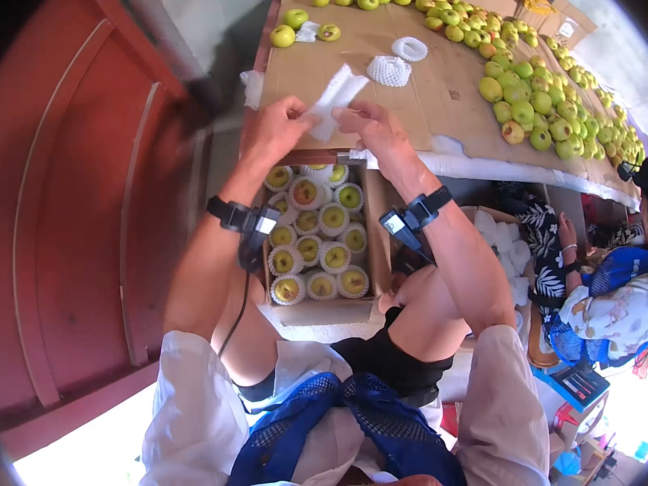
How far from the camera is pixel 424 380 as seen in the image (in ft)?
1.357

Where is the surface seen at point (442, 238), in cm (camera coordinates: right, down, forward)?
(14.9, -0.6, 29.0)

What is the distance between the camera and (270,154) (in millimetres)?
300

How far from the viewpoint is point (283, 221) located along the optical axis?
0.624 m

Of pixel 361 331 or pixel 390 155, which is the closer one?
pixel 390 155

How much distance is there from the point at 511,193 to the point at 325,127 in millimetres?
634

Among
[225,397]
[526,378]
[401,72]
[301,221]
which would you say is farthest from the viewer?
[301,221]

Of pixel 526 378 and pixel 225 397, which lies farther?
pixel 225 397

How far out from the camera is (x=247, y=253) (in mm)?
814

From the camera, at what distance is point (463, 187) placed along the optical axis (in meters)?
0.782

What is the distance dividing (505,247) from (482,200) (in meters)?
0.230

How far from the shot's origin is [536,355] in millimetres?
552

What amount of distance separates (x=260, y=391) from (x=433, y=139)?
0.602 m

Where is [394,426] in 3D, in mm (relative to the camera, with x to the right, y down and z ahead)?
(85, 224, 235)

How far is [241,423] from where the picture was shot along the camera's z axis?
0.844 ft

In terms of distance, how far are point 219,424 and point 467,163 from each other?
0.600 meters

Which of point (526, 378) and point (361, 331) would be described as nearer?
point (526, 378)

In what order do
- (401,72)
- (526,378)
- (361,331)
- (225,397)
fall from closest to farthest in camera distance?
1. (526,378)
2. (225,397)
3. (401,72)
4. (361,331)

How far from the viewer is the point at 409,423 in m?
0.252

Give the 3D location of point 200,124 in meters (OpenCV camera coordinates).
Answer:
(-0.514, -0.498, 0.862)

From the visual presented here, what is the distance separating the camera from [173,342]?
248mm

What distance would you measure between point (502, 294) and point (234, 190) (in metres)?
0.367

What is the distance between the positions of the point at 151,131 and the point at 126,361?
0.609 meters
